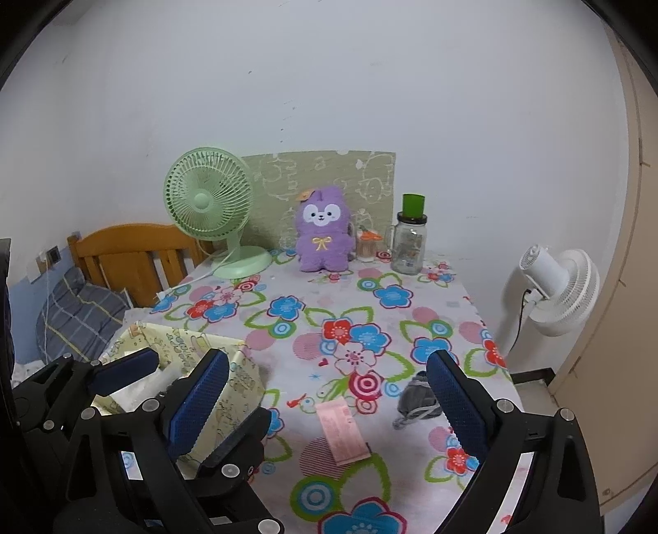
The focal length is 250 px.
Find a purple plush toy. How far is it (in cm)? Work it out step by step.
Location: (325, 243)
Edge pixels: (297, 229), (348, 228)
Size in the image = sqrt((348 - 297)**2 + (229 - 228)**2) = 51 px
Real size ~ 12.5 cm
Distance = focal length * real size / size in the image = 250 * 12.5 / 51 = 61.3 cm
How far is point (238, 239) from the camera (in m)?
0.633
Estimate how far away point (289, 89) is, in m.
0.523
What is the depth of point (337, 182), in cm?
64.7
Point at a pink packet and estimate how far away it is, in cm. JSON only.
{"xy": [348, 447], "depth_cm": 24.0}
